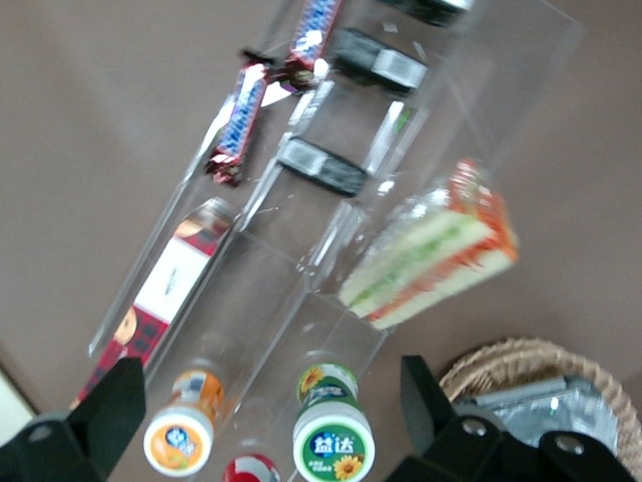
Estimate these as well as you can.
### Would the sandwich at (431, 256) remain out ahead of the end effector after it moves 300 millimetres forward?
no

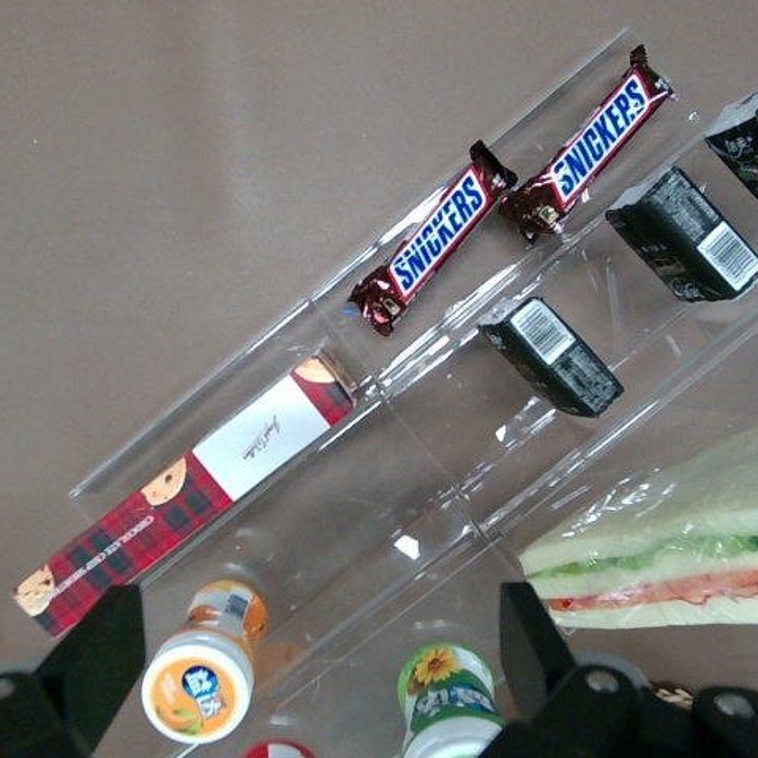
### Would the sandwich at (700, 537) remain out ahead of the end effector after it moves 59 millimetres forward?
yes

